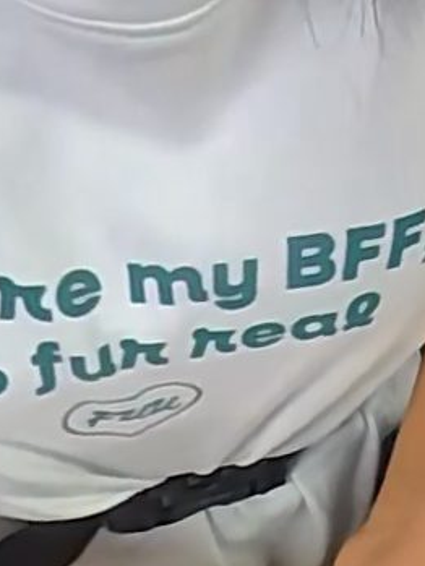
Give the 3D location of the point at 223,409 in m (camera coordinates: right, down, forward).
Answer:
(0.003, 0.040, 0.295)

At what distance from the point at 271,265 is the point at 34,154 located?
0.204ft

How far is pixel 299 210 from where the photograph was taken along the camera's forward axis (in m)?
0.235

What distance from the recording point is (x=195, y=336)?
0.253 meters

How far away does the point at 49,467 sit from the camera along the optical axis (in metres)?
0.300

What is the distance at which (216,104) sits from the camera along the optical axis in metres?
0.223

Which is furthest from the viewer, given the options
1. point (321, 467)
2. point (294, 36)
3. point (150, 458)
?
point (321, 467)

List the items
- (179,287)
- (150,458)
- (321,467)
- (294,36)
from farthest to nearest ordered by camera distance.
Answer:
1. (321,467)
2. (150,458)
3. (179,287)
4. (294,36)

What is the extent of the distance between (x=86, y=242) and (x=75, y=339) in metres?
0.027

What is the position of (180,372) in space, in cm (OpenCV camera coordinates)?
(-0.9, 2.5, 26.5)

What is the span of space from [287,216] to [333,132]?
23 mm

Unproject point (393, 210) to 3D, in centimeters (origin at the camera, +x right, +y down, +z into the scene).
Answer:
(4.6, -1.8, 23.9)

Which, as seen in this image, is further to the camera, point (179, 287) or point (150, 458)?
point (150, 458)

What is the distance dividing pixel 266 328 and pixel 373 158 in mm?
55

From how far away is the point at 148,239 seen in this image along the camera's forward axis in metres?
0.235

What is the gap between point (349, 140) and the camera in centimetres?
22.9

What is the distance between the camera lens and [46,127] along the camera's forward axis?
219 mm

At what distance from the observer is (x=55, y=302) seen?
234 millimetres

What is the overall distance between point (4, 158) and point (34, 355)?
0.052m

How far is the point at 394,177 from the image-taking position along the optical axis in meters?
0.235

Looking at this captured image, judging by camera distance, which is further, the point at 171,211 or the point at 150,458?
the point at 150,458

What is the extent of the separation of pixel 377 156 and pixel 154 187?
0.054 m

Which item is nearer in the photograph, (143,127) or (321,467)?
(143,127)
